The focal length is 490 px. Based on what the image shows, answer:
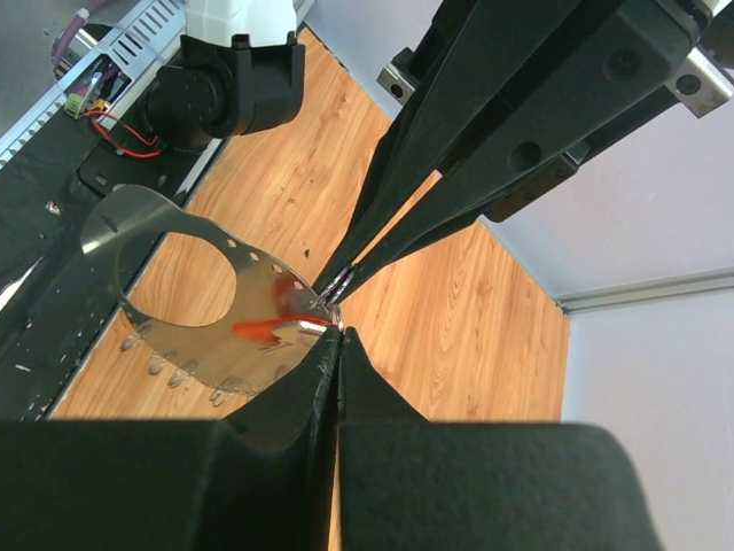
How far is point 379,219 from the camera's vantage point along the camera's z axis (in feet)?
0.513

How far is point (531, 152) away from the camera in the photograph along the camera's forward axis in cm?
14.4

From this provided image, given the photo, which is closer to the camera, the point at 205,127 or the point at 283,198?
the point at 205,127

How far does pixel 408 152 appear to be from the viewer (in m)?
0.149

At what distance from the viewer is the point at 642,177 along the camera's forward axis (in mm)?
707

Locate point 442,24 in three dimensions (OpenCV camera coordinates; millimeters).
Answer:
(24, -80, 157)

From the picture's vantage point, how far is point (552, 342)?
0.884 metres

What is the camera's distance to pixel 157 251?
1.366 feet

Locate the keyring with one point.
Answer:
[125,215]

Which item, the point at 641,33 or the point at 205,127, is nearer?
the point at 641,33

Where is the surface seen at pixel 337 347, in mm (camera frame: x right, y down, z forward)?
(-7, 18, 124)

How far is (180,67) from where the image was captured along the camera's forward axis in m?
0.345

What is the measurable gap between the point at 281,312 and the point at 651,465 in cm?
77.8

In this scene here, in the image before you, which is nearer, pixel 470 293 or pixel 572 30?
pixel 572 30

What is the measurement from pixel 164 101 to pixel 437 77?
317mm

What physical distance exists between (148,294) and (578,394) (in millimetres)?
754

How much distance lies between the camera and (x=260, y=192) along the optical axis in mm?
502

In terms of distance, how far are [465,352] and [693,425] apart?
14.42 inches

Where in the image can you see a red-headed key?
(327, 321)
